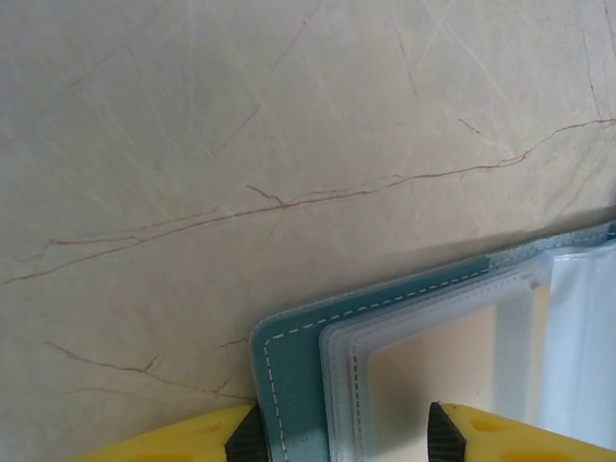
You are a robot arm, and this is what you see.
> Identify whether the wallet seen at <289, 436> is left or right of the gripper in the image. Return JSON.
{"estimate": "left"}
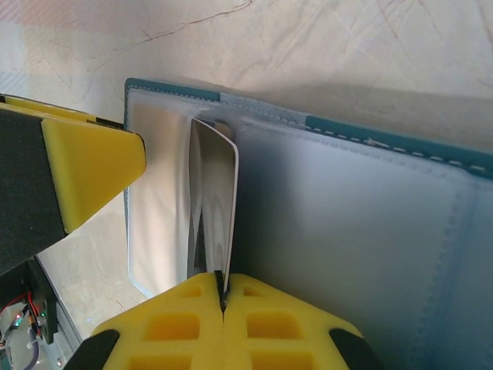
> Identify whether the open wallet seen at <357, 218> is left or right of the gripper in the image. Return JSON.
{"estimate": "right"}
